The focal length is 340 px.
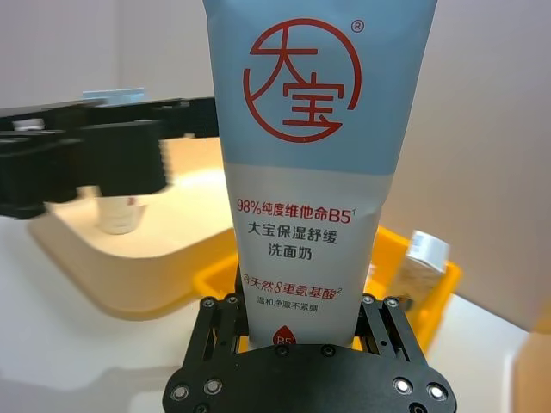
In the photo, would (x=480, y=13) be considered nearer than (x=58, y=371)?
No

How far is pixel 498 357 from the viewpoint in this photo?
362mm

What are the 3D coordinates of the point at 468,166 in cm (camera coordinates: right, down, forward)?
(22.8, -4.8, 39.9)

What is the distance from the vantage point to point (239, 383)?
11.0 centimetres

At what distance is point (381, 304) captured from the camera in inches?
5.89

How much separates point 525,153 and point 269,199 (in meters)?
0.375

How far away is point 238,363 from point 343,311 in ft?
0.139

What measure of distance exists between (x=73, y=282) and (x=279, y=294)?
1.001ft

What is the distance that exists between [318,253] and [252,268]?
0.085 feet

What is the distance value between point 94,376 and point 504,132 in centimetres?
46.2

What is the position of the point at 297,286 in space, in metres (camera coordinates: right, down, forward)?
(0.007, 0.029, 0.124)

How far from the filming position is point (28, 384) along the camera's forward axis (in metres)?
0.253

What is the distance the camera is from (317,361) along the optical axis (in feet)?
0.382

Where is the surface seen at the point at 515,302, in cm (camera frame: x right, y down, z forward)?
(29.1, 11.7, 40.9)

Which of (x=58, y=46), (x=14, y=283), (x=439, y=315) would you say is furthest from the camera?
(x=58, y=46)

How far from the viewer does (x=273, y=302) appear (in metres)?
0.130

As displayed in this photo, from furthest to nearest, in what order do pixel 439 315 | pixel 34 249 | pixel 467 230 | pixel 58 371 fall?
pixel 467 230, pixel 34 249, pixel 439 315, pixel 58 371

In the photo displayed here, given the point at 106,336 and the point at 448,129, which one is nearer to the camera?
the point at 106,336

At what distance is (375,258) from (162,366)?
0.893 ft

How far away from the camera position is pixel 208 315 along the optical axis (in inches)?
5.64

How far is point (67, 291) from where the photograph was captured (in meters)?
0.334

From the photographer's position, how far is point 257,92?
9.2 centimetres

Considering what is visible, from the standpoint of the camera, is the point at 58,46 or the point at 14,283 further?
the point at 58,46
